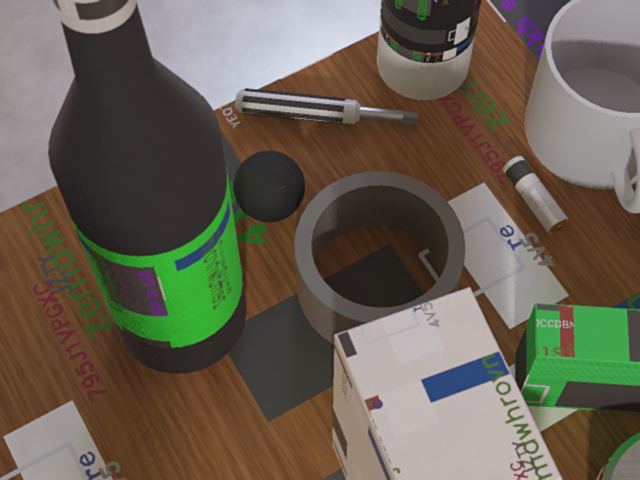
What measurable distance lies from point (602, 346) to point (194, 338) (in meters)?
0.212

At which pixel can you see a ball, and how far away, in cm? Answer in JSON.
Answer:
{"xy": [269, 186], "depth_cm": 66.8}

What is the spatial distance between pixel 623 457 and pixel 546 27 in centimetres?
30.4

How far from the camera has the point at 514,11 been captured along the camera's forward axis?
2.543 feet

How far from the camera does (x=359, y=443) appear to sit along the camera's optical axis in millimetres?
534

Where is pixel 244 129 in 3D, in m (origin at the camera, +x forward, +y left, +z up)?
(0.733, 0.048, 0.070)

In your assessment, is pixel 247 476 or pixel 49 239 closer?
pixel 247 476

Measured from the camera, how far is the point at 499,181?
715mm

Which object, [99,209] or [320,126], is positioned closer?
[99,209]

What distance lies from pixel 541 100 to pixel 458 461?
0.284 metres

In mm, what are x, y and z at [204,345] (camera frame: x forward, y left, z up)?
(633, 63, -57)

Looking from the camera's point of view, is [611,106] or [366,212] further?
[611,106]

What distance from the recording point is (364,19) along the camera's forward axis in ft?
5.791

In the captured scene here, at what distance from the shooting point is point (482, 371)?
490mm

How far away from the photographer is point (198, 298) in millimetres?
581

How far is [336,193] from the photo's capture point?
65.7 cm

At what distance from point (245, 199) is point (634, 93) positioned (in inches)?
10.30

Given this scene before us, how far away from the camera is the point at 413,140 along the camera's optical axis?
2.393 ft
